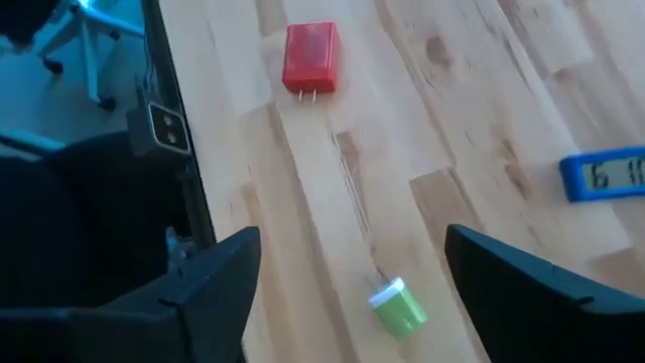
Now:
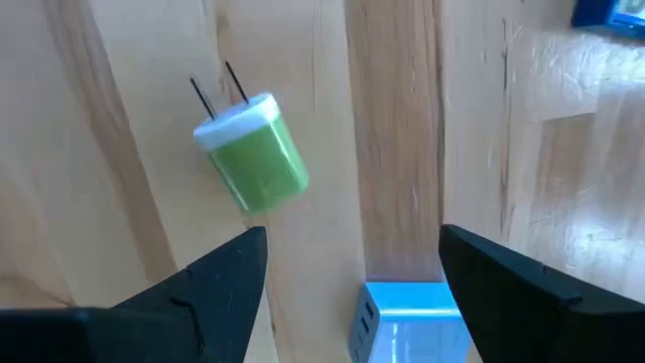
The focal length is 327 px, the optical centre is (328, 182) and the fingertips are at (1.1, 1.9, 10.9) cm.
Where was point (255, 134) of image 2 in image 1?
[393, 298]
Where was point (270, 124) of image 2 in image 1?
[400, 292]
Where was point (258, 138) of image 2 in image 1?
[395, 300]
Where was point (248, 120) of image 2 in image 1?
[390, 291]
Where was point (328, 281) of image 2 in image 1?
out of view
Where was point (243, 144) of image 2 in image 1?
[389, 304]
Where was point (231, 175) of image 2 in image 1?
[386, 321]
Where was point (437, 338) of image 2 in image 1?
out of view
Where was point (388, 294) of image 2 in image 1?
out of view
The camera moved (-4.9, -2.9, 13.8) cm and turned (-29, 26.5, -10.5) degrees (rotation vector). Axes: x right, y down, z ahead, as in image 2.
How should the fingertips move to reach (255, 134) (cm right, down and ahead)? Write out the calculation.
Same point in image 1: (393, 298)
Lens distortion: small
With the camera's turn undone = (393, 298) rotated by (29, -26.5, 10.5) degrees = (230, 121)
Disparity in x = 230 - 255 = -25 px
Pixels from centre = 230 - 328 = -98 px
Depth = (focal length * move right - pixels from centre * move ahead) / disparity = (327 * (-4.9) - (-98) * 13.8) / (-25) = (-1602.3 - (-1352.4)) / (-25) = -249.9 / (-25) = 10.0 cm
Right of the camera = (x - centre x) * depth / focal length = (255 - 328) * 10.0 / 327 = -2.2 cm
Down from the camera = (y - centre y) * depth / focal length = (134 - 182) * 10.0 / 327 = -1.5 cm
From the fingertips = (right, down, depth) - fingertips = (-2.2, -1.5, 10.0) - (1.1, 1.9, 10.9) = (-3.3, -3.4, -0.9) cm
Between the fingers? no
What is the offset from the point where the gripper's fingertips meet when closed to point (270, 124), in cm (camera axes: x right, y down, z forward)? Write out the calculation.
Same point in image 1: (400, 292)
Lens distortion: small
With the camera's turn undone = (400, 292) rotated by (29, -26.5, 10.5) degrees = (238, 117)
Disparity in x = 238 - 270 = -32 px
Pixels from centre = 238 - 328 = -90 px
Depth = (focal length * move right - pixels from centre * move ahead) / disparity = (327 * (-4.9) - (-90) * 13.8) / (-32) = (-1602.3 - (-1242)) / (-32) = -360.3 / (-32) = 11.3 cm
Right of the camera = (x - centre x) * depth / focal length = (270 - 328) * 11.3 / 327 = -2.0 cm
Down from the camera = (y - centre y) * depth / focal length = (124 - 182) * 11.3 / 327 = -2.0 cm
From the fingertips = (right, down, depth) - fingertips = (-2.0, -2.0, 11.3) - (1.1, 1.9, 10.9) = (-3.1, -3.9, 0.4) cm
Between the fingers? no
